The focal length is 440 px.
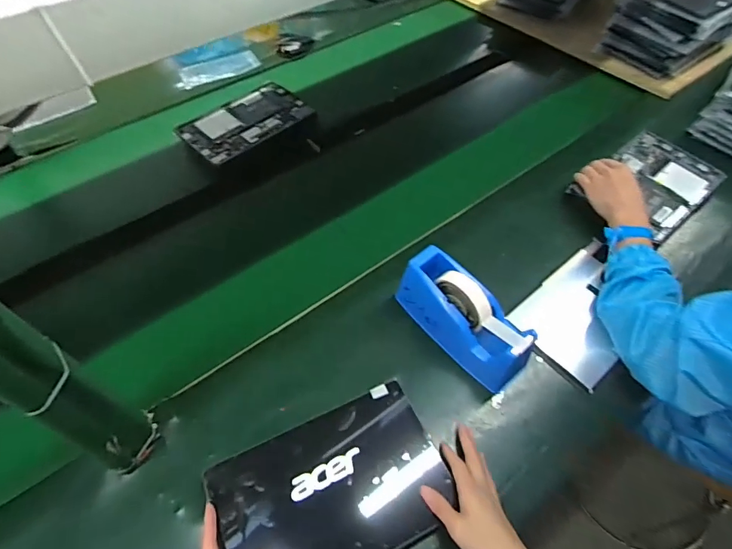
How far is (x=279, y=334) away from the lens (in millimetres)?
629

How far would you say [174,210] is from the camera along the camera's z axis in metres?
0.827

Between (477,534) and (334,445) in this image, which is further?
(334,445)

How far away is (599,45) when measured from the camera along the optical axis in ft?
3.602

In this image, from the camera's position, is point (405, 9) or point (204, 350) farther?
point (405, 9)

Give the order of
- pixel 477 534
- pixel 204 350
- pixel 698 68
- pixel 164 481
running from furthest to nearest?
1. pixel 698 68
2. pixel 204 350
3. pixel 164 481
4. pixel 477 534

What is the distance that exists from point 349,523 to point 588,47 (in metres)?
1.225

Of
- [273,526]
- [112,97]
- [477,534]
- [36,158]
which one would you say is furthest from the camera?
[112,97]

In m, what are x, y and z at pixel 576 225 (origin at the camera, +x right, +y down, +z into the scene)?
(0.349, -0.080, 0.718)

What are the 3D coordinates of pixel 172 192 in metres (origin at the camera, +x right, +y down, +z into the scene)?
(-0.418, -0.176, 0.943)

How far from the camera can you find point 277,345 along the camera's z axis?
2.040ft

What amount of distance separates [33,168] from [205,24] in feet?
2.609

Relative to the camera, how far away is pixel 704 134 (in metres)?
1.173

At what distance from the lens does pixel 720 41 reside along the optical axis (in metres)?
1.131

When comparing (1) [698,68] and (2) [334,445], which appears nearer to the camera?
(2) [334,445]

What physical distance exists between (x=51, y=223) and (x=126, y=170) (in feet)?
0.614

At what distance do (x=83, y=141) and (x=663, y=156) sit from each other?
115.4 centimetres

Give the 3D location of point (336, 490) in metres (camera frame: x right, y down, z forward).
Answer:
(-0.033, 0.246, 0.497)

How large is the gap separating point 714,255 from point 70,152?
1.308m

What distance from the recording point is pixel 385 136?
4.072ft

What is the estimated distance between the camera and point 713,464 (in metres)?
0.711

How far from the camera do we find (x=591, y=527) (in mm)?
1204

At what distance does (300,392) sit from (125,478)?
0.229 m
